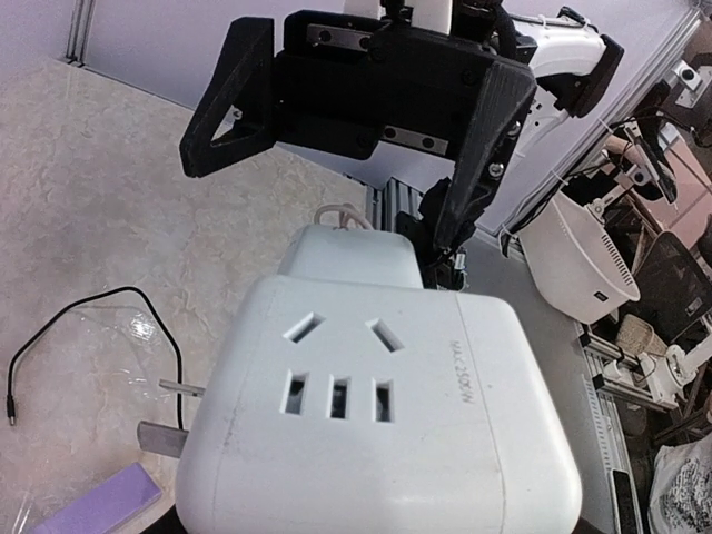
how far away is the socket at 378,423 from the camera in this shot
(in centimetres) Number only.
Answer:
5.2
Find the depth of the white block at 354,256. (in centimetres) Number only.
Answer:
10.0
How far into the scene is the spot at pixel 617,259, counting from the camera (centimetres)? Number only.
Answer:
87.7
